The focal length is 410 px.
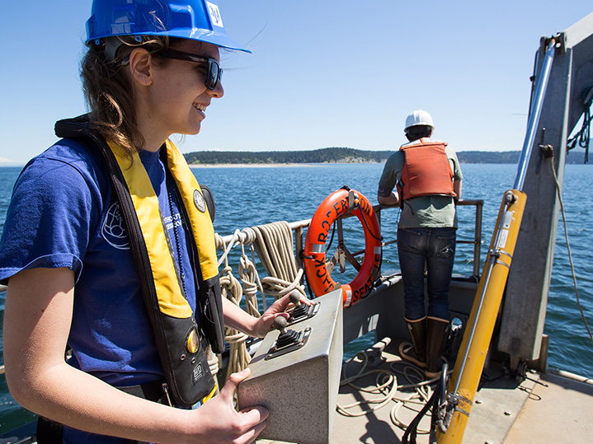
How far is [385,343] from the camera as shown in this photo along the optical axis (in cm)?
393

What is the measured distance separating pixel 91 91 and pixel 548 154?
10.0ft

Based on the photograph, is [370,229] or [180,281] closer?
[180,281]

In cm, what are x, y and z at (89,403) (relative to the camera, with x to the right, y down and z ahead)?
(-36, 32, 73)

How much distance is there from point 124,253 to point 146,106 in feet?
1.18

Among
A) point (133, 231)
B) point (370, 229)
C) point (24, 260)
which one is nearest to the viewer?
point (24, 260)

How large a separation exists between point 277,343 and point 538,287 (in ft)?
9.21

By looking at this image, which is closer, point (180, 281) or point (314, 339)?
point (314, 339)

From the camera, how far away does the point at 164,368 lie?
0.97 metres

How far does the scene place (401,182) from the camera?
380 cm

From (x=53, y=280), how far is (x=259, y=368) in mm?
431

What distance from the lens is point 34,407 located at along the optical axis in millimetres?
724

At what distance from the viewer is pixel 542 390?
3134 mm

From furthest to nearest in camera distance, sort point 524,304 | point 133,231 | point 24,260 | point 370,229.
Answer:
point 370,229 → point 524,304 → point 133,231 → point 24,260

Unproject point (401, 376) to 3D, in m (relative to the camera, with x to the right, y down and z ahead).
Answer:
(0.90, 1.31, 3.55)

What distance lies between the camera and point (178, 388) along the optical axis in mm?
994

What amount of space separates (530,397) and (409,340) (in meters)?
1.21

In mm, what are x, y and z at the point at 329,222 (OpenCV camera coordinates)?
(290, -3, 3606)

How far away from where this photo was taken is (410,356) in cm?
382

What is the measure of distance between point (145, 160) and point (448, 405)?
6.31ft

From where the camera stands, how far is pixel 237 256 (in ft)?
30.8

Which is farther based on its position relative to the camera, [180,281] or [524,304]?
[524,304]

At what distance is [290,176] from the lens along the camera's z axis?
2892 inches
